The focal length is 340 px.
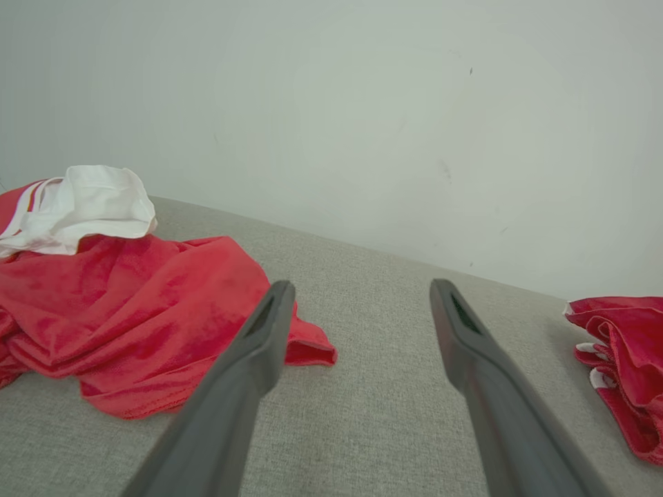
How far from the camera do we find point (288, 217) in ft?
2.268

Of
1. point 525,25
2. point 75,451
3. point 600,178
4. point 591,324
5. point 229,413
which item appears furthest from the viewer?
point 600,178

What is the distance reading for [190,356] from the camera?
0.183 meters

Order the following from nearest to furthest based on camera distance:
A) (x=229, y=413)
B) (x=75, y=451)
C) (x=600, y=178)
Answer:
(x=229, y=413), (x=75, y=451), (x=600, y=178)

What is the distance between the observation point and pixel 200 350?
188mm

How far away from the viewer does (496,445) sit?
58mm

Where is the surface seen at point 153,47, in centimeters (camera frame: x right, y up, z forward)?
(-29.3, 33.2, 58.3)

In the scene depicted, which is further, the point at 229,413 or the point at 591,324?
the point at 591,324

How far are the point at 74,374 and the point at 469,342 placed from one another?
199mm

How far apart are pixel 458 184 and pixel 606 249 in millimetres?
347

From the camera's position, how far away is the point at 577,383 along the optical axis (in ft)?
0.874

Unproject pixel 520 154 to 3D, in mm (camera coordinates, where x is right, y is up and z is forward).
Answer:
(340, 169, 593)

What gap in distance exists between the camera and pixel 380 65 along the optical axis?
1.838 feet

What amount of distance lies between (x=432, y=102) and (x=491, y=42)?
12.3 cm

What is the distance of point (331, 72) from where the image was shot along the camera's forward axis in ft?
1.876

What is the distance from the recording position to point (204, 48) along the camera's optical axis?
1.891 feet

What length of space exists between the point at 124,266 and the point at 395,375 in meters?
0.205

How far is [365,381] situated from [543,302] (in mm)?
308

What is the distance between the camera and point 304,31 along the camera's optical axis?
55.2 cm

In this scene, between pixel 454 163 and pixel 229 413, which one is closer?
pixel 229 413

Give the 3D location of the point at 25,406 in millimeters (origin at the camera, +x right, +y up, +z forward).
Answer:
(-156, -80, 172)

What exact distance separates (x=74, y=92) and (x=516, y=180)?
2.677ft
